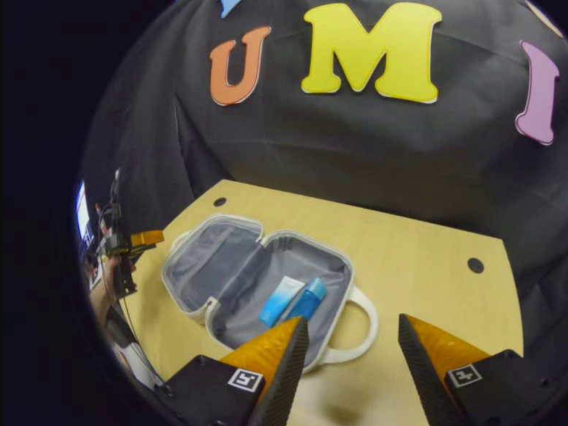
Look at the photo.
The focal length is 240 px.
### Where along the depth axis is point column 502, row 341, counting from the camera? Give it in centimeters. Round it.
25

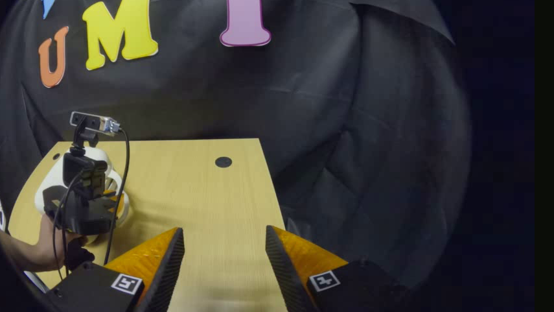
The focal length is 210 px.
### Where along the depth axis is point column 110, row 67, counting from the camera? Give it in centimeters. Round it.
51

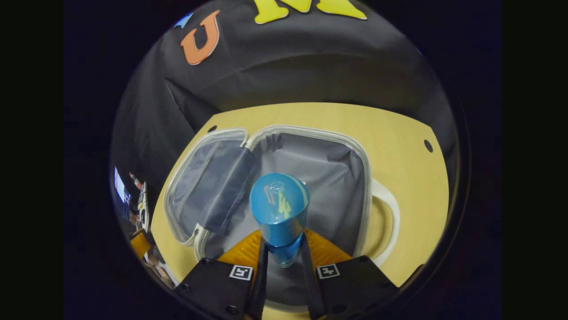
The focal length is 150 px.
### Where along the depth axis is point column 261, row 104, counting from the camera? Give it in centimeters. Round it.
58

